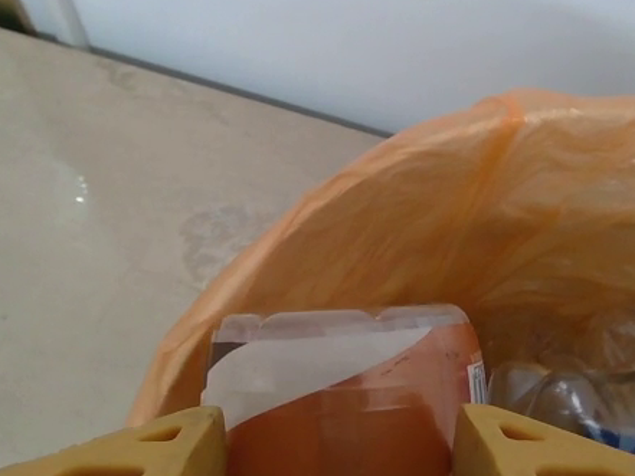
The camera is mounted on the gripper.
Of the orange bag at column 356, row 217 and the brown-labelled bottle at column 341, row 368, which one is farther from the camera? the orange bag
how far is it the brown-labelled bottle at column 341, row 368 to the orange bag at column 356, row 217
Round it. 7 cm
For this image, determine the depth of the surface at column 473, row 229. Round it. 20 cm
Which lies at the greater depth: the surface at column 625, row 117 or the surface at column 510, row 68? the surface at column 510, row 68
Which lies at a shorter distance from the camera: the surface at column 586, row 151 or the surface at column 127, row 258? the surface at column 586, row 151
